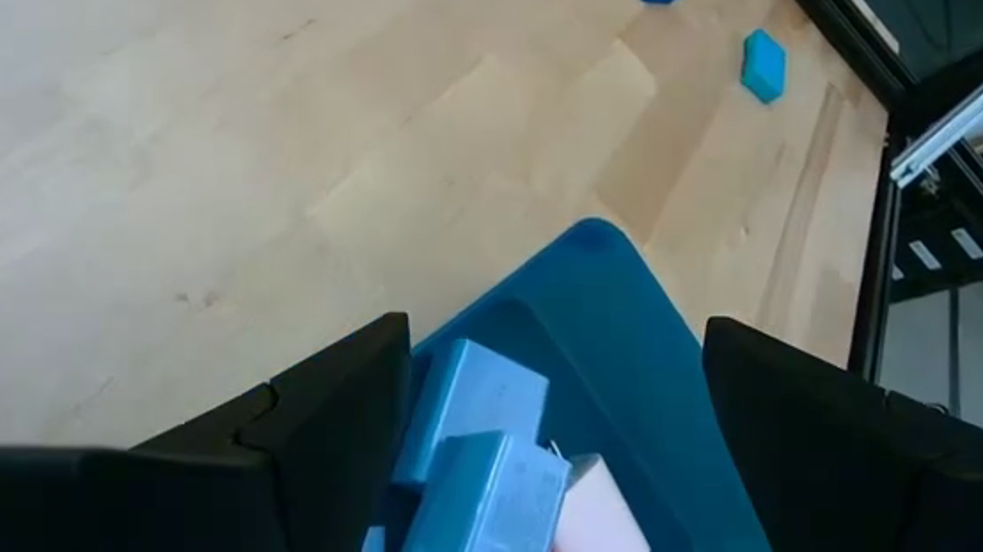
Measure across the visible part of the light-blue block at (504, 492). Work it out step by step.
Real span ≈ 4.2 cm
Endpoints: (424, 492), (563, 492)
Span in pixels = 563 - 424 = 139 px
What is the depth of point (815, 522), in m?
0.074
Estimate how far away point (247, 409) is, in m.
0.068
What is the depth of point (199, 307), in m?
0.206
